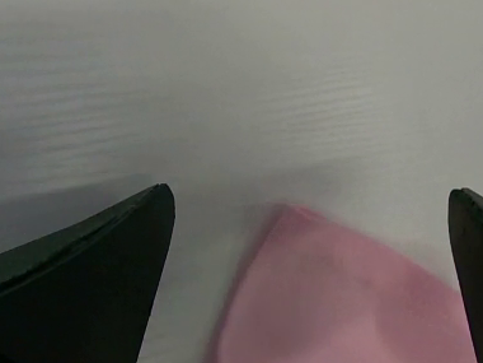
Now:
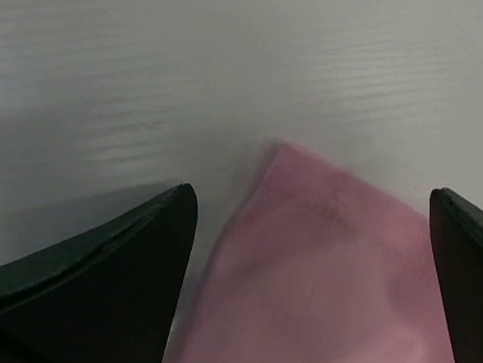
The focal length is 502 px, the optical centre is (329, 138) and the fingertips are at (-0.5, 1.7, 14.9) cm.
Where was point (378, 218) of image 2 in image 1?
[372, 265]
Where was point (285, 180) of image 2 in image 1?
[287, 237]
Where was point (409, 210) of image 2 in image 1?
[402, 257]
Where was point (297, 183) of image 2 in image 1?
[298, 239]
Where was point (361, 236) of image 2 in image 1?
[357, 281]
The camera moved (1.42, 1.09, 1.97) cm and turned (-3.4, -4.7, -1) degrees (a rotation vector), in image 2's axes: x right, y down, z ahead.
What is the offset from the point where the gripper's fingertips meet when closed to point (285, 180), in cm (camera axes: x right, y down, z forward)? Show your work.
In image 1: (287, 237)
Lens distortion: small
Without the rotation = (287, 237) rotated by (3.4, 4.7, 1) degrees = (327, 206)
Disparity in x = 327 − 285 = 42 px
Pixels from centre = 327 − 329 = -2 px
Depth = (focal length × move right − pixels from centre × move ahead) ÷ disparity = (502 × 1.42 − (-2) × 1.97) ÷ 42 = (712.84 − (-3.94)) ÷ 42 = 716.78 ÷ 42 = 17.1 cm
Right of the camera = (x − centre x) × depth ÷ focal length = (285 − 329) × 17.1 ÷ 502 = -1.5 cm
Down from the camera = (y − centre y) × depth ÷ focal length = (180 − 138) × 17.1 ÷ 502 = 1.4 cm
From the fingertips = (right, down, depth) − fingertips = (-1.5, 1.4, 17.1) − (-0.5, 1.7, 14.9) = (-1.0, -0.3, 2.2) cm
Between the fingers? no
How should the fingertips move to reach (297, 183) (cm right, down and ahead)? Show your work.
In image 1: (298, 239)
Lens distortion: small
Without the rotation = (298, 239) rotated by (3.4, 4.7, 1) degrees = (338, 208)
Disparity in x = 338 − 297 = 41 px
Pixels from centre = 338 − 329 = 9 px
Depth = (focal length × move right − pixels from centre × move ahead) ÷ disparity = (502 × 1.42 − 9 × 1.97) ÷ 41 = (712.84 − 17.73) ÷ 41 = 695.11 ÷ 41 = 17.0 cm
Right of the camera = (x − centre x) × depth ÷ focal length = (297 − 329) × 17.0 ÷ 502 = -1.1 cm
Down from the camera = (y − centre y) × depth ÷ focal length = (183 − 138) × 17.0 ÷ 502 = 1.5 cm
From the fingertips = (right, down, depth) − fingertips = (-1.1, 1.5, 17.0) − (-0.5, 1.7, 14.9) = (-0.6, -0.2, 2.1) cm
Between the fingers? maybe
